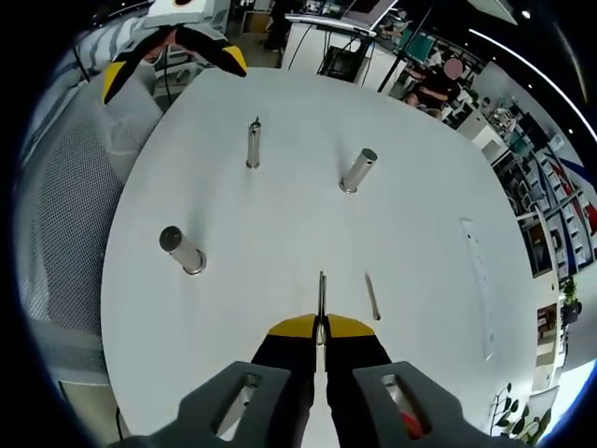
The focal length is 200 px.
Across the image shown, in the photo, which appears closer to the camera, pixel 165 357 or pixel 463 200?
pixel 165 357

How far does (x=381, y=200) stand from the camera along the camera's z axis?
0.27 metres

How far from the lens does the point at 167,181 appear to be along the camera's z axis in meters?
0.20

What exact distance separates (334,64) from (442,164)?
91.79 inches

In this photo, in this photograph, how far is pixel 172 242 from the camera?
0.370ft

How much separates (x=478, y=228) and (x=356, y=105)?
40.3 cm

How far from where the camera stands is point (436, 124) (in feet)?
1.71

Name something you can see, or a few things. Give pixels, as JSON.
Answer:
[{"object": "cotter pin", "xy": [322, 297]}]

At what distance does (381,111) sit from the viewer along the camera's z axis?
1.349ft

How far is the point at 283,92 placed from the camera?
0.34 meters

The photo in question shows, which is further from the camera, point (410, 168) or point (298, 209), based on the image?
point (410, 168)

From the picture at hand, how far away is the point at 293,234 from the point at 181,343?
16.3cm

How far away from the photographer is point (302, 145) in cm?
27.5

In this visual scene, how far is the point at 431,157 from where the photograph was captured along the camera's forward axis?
0.38 m

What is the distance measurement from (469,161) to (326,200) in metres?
0.61

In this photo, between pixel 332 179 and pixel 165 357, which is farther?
pixel 332 179

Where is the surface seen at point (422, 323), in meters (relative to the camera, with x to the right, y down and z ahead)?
(0.142, 0.121, 0.204)

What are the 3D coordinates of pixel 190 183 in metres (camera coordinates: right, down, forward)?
(-0.145, -0.055, 0.204)
